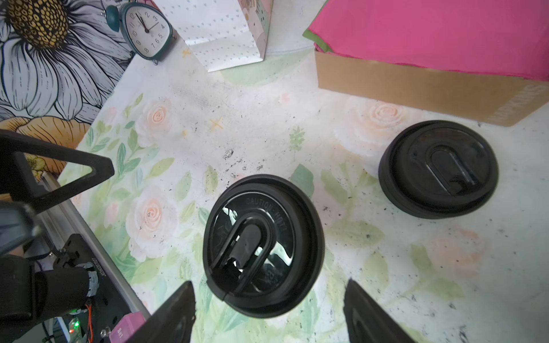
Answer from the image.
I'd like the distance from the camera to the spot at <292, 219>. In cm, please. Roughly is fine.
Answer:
12cm.
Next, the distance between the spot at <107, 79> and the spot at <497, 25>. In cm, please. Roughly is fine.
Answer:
67cm.
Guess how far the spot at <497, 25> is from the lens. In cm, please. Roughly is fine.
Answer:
18cm.
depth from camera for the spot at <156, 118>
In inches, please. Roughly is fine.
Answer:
14in.
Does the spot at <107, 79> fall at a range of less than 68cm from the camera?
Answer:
Yes.
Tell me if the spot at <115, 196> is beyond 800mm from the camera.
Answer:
No.
